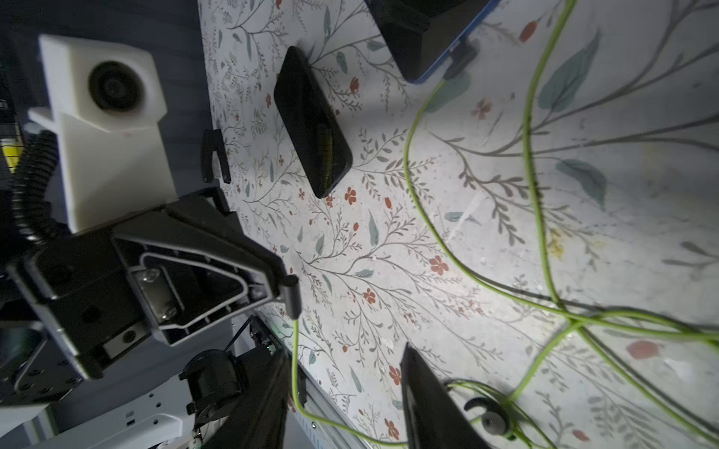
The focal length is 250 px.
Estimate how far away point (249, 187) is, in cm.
45.1
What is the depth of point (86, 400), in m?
0.552
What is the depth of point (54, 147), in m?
0.104
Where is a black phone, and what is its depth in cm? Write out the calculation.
Pixel: (305, 111)
Opposite edges: (283, 61), (337, 183)
Apparent span = √((337 - 283)² + (183 - 61)²) = 133 px
Real span ≈ 15.0 cm
Distance from the camera = focal length × real span / apparent span = 250 × 15.0 / 133 = 28.2 cm
